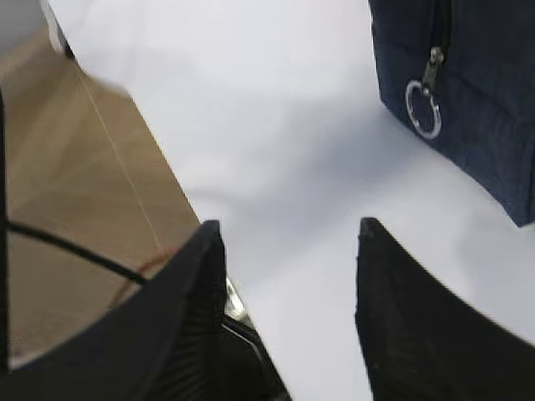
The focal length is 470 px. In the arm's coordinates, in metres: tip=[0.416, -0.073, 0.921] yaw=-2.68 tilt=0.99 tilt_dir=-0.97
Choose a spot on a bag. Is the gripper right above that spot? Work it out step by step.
Bag: pixel (501, 65)
Going straight down, the gripper lands at: (341, 348)
Gap right in the image ~ 0.081 m
Gap up in the image ~ 0.088 m
Image right, in the arm's axes = (cos(yaw), sin(yaw)) = (cos(-2.68), sin(-2.68)) = (-0.895, -0.445)
Image up, in the arm's axes = (-sin(yaw), cos(yaw)) = (0.445, -0.895)
Move = gap right * image right + gap up * image up = 0.081 * (-0.895, -0.445) + 0.088 * (0.445, -0.895) = (-0.033, -0.115) m
New position = tip + move = (0.416, -0.073) + (-0.033, -0.115) = (0.383, -0.188) m
Distance to move = sqrt((-0.033)**2 + (-0.115)**2) = 0.120 m
Lined up (within 0.02 m)? 0.120 >= 0.02, so no
